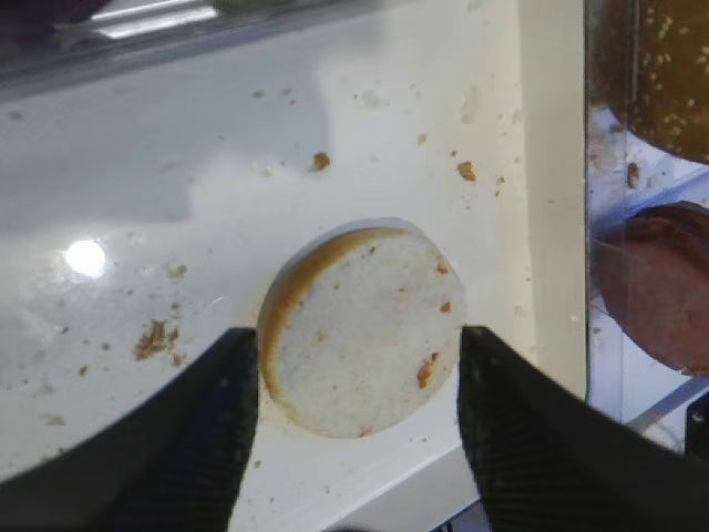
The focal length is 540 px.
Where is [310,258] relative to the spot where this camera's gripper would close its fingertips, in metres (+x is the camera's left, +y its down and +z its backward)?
(0.017, -0.021, -0.075)

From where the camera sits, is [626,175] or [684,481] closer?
[684,481]

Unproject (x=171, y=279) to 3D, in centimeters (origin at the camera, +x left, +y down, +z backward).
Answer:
(6.0, 1.3, -17.8)

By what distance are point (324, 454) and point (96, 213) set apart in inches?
5.48

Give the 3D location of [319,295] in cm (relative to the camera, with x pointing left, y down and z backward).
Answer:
(1.3, 2.0, -19.4)

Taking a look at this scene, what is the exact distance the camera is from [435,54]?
0.197 metres

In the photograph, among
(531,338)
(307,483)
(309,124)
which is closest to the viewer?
(309,124)

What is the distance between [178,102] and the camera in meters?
0.161

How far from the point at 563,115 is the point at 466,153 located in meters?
0.040

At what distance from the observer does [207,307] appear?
0.187 meters

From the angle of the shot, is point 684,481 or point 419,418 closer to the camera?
point 684,481

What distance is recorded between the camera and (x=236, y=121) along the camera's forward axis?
0.171 m

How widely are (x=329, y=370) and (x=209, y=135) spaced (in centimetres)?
9.8

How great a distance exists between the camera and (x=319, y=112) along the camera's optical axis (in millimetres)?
183

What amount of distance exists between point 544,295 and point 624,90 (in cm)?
9.9

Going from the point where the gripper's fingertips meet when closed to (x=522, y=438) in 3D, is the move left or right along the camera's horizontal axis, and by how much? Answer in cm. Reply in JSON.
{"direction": "right", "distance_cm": 2.4}

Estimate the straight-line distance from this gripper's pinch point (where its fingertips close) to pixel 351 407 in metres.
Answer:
0.106

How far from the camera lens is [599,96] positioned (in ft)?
0.680

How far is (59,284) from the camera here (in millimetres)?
162

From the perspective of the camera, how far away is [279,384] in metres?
0.199

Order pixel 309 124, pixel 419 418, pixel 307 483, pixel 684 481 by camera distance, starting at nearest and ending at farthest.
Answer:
pixel 684 481 → pixel 309 124 → pixel 307 483 → pixel 419 418

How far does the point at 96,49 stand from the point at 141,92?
15 millimetres

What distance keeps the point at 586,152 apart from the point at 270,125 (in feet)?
0.411

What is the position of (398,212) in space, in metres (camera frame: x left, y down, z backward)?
(-0.017, -0.011, -0.211)

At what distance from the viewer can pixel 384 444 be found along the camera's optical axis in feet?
0.822

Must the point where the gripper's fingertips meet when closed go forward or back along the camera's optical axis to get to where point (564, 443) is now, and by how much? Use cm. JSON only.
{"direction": "back", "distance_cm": 5.0}

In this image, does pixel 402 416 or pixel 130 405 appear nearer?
pixel 130 405
